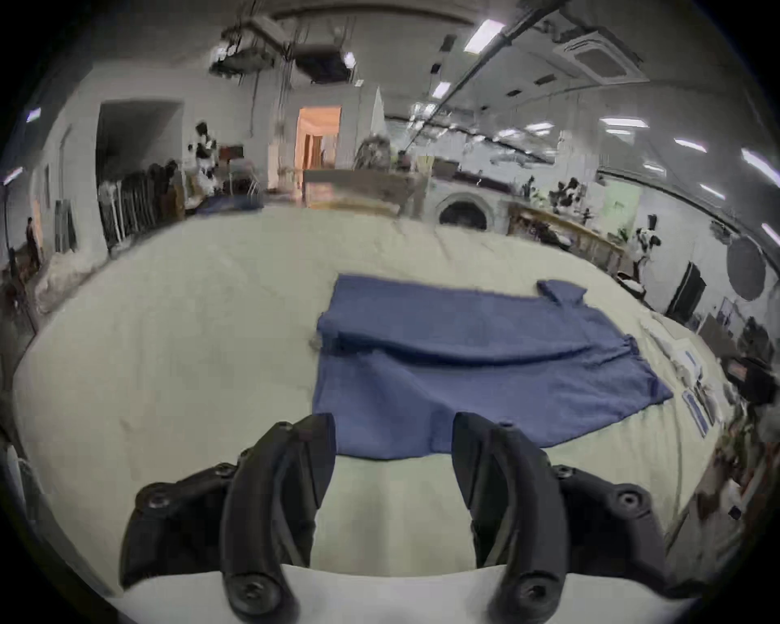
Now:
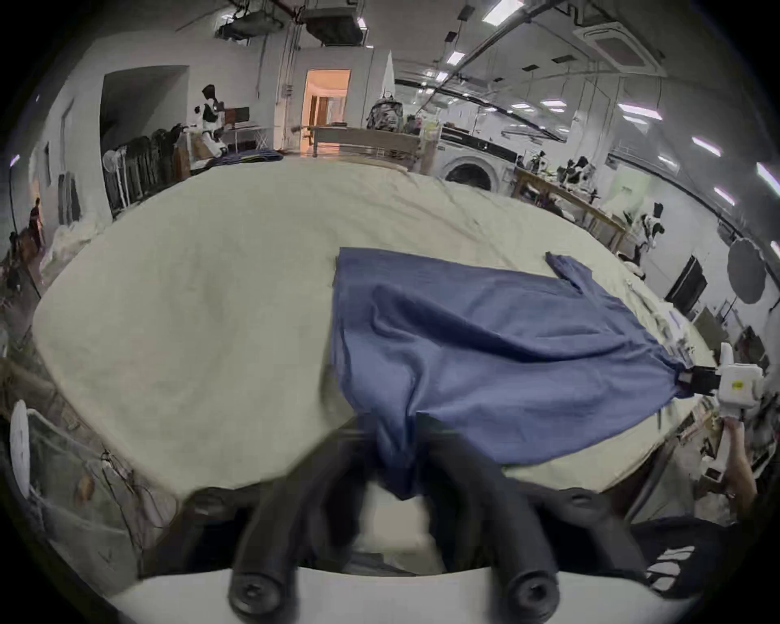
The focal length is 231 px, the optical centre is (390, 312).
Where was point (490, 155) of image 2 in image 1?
[482, 189]
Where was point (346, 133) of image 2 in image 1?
[335, 175]
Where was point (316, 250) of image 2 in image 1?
[265, 386]
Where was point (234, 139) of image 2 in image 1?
[228, 176]
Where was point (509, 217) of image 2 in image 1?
[512, 273]
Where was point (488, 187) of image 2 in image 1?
[482, 222]
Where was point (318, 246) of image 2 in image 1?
[268, 379]
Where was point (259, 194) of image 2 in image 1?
[217, 274]
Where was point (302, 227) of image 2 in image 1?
[253, 340]
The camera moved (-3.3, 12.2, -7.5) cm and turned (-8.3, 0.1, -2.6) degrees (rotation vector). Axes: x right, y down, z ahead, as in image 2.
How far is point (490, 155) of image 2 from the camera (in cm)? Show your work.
In image 1: (482, 189)
Lens distortion: too large to triangulate
Estimated depth: about 124.5 cm
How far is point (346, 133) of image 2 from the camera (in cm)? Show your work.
In image 1: (335, 175)
Lens distortion: too large to triangulate
Estimated depth: about 124.4 cm
